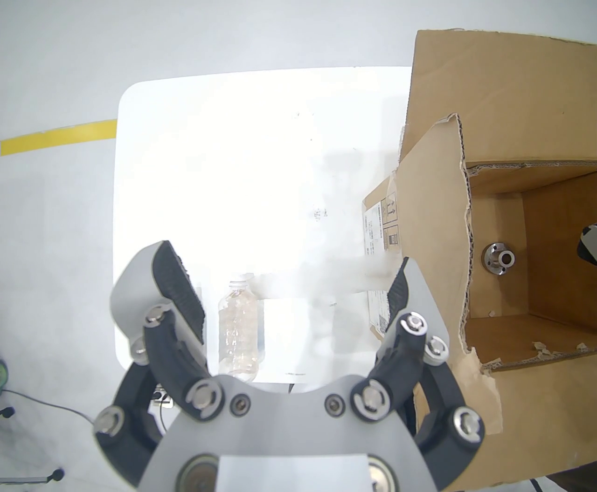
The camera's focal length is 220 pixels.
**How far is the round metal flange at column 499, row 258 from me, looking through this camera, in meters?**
roughly 0.368 meters

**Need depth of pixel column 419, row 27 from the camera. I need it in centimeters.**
roughly 100.3 centimeters

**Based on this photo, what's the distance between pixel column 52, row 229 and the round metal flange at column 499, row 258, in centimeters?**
roughly 177.1 centimeters

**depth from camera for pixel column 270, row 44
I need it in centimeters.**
roughly 103.2 centimeters

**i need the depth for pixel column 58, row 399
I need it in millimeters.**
roughly 1068 millimeters

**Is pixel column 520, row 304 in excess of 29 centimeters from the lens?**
yes

